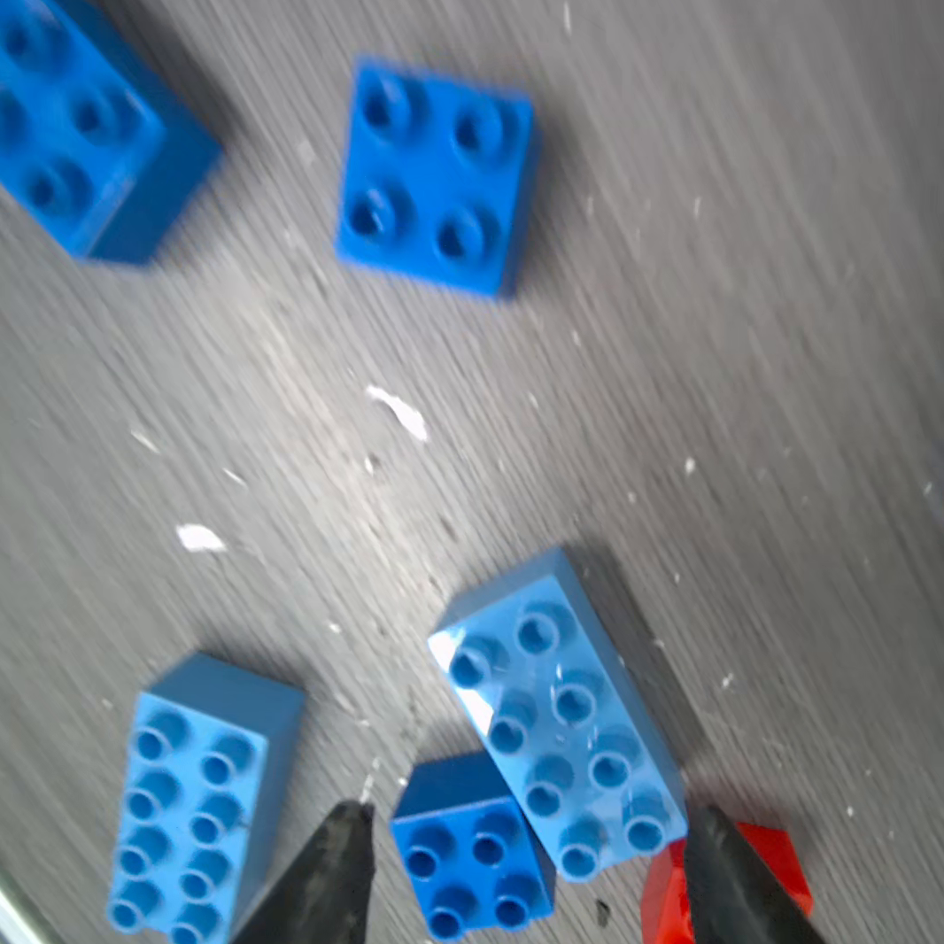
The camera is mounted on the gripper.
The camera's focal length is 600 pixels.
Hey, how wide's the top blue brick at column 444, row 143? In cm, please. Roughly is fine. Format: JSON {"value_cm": 3}
